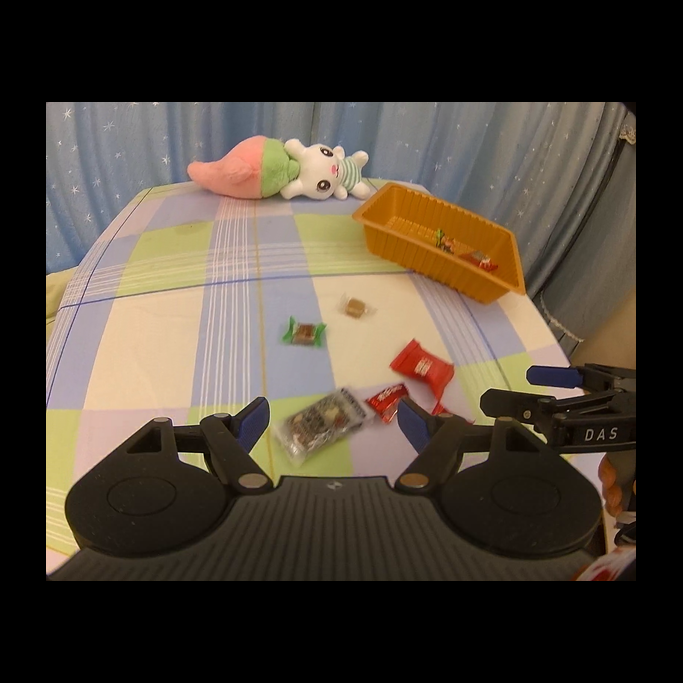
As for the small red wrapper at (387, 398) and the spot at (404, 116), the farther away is the spot at (404, 116).
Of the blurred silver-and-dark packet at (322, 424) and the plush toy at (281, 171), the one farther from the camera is the plush toy.
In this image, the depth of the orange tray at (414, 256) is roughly 37.7 cm.
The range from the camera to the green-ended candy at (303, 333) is 29.6 cm.
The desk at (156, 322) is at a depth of 29.4 cm.
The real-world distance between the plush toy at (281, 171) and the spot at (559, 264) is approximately 131.9 cm.
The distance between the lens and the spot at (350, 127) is 62.7 cm.
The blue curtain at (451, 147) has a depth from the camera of 69.1 cm.
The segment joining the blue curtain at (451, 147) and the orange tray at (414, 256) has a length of 65.5 cm.
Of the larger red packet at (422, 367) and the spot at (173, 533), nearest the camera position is the spot at (173, 533).
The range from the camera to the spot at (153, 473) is 5.4 cm.
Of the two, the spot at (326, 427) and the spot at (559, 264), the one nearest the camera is the spot at (326, 427).
